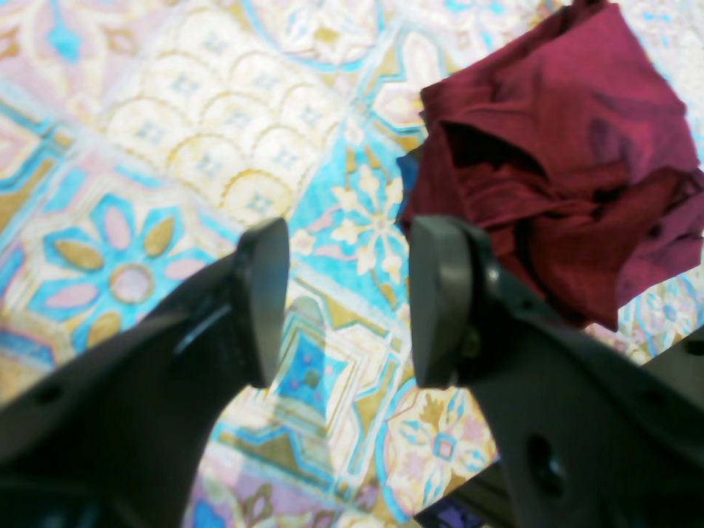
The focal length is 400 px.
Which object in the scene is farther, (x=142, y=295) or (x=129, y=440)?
(x=142, y=295)

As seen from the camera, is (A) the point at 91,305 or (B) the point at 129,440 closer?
(B) the point at 129,440

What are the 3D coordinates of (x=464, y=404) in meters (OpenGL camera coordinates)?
(0.065, -0.081, -0.228)

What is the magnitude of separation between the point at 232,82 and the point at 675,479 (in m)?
0.214

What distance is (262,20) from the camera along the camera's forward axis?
0.208 meters

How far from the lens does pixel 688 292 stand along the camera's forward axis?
34.1 cm

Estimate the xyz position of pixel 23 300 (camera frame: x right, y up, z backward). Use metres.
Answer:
(-0.124, -0.014, -0.153)

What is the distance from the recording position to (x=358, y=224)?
0.216 m

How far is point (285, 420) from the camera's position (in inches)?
7.34

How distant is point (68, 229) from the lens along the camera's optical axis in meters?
0.162

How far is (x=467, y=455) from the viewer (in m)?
0.223

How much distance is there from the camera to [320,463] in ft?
0.623

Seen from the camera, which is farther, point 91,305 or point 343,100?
point 343,100

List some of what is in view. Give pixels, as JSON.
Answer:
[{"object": "bunched t-shirt", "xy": [568, 161]}]

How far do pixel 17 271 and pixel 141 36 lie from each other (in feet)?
0.376

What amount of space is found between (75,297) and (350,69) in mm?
178

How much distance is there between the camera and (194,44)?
0.193 m

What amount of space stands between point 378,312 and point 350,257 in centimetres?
3.3
